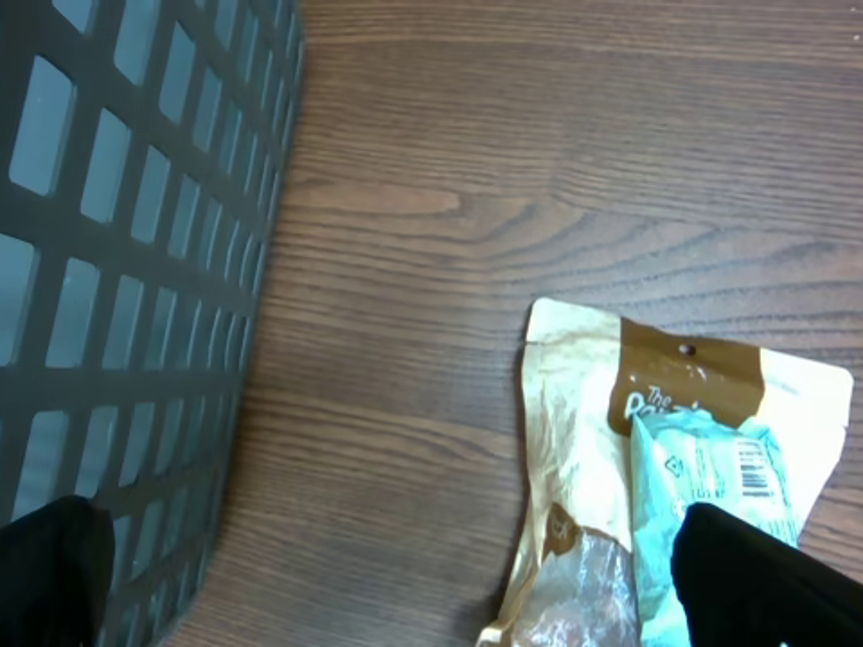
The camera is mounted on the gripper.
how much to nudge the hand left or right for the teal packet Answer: right by 0.138 m
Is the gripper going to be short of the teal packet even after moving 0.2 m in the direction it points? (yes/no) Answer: no
